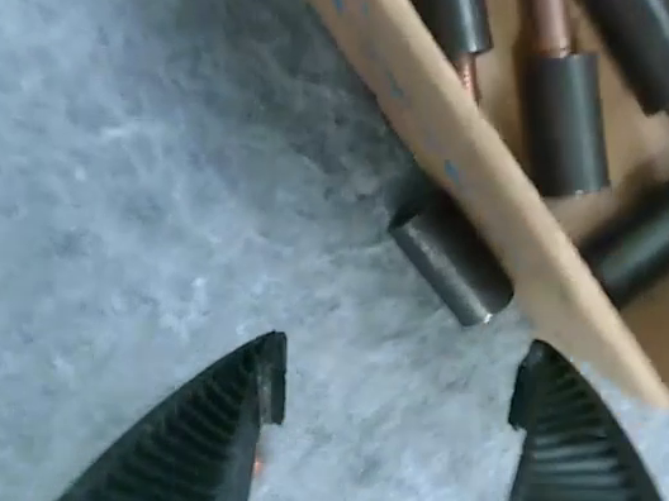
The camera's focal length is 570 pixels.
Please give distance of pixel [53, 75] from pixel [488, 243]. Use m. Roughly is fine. 0.12 meters
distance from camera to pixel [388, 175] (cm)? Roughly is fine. 16 centimeters
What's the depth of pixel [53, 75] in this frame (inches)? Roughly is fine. 6 inches
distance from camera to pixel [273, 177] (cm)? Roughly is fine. 15 centimeters
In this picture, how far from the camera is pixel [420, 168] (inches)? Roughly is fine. 6 inches
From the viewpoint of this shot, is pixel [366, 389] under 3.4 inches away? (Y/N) N
